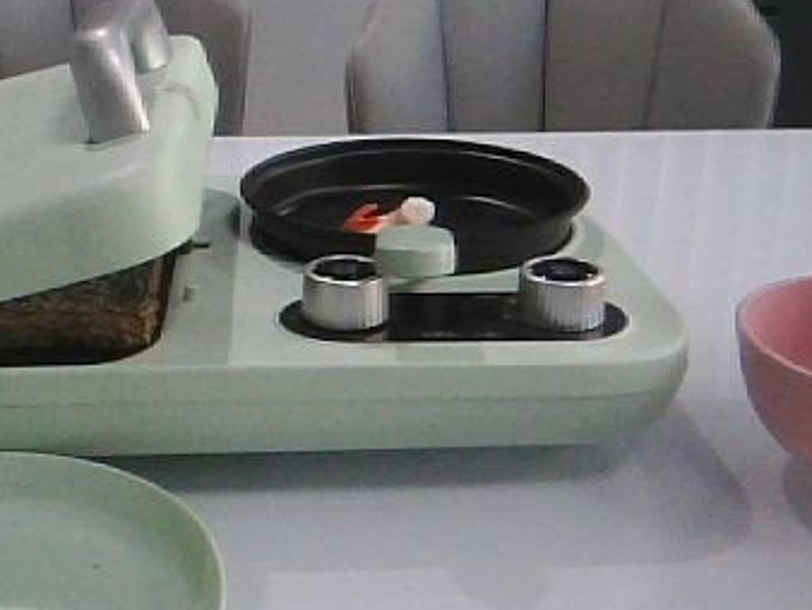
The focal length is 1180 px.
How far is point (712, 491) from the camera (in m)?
0.461
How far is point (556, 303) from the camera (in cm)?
44.4
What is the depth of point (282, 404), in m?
0.428
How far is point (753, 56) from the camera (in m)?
1.292
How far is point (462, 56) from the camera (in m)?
1.398
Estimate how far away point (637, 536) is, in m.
0.432
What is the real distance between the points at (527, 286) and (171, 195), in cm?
14.1
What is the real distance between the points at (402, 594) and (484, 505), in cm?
6.7
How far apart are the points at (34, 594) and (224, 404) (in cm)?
9.4
